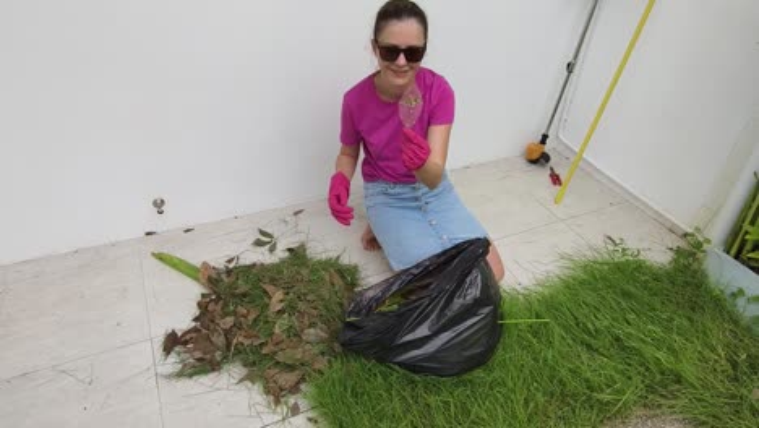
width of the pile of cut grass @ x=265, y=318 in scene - 0.58 m
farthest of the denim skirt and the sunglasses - the denim skirt
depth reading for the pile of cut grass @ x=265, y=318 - 1.78 m
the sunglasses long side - 0.13 m
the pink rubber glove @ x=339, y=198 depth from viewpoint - 1.80 m
